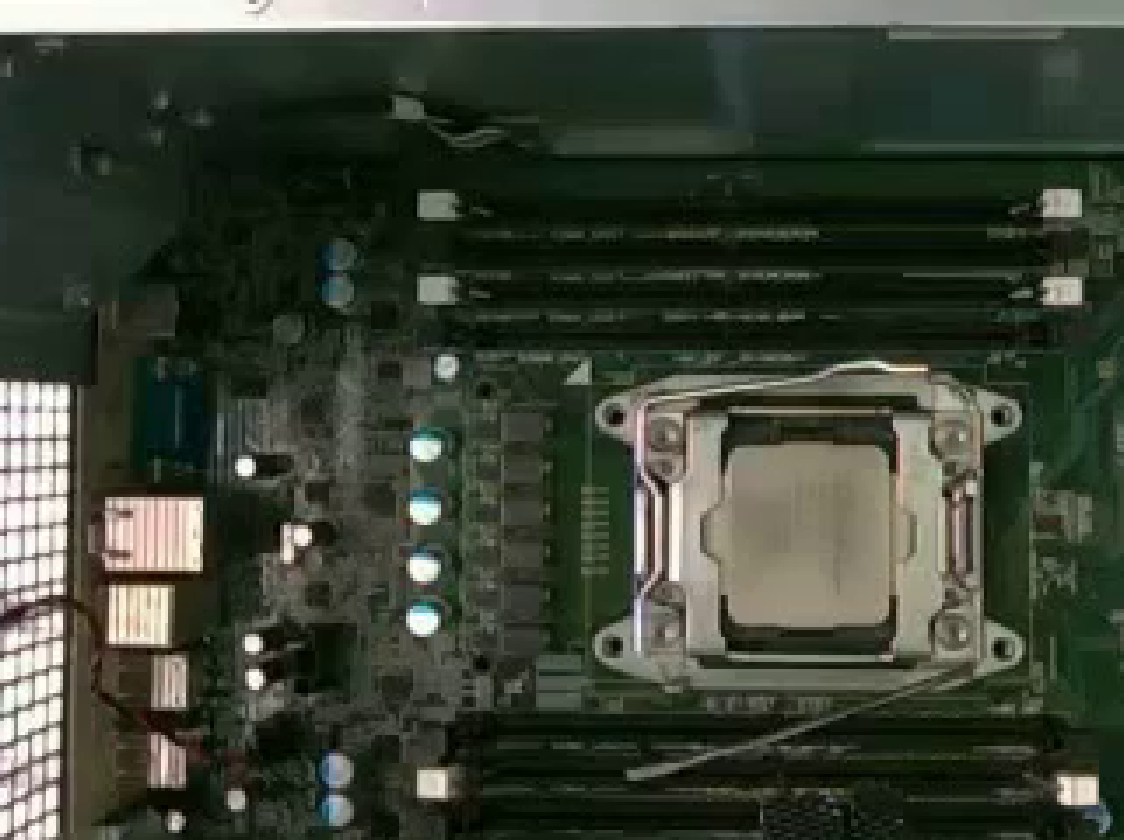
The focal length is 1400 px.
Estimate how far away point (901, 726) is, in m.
0.329
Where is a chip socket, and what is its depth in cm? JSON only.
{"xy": [807, 509], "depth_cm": 33.0}
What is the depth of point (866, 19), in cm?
21.2
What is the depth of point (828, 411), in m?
0.332
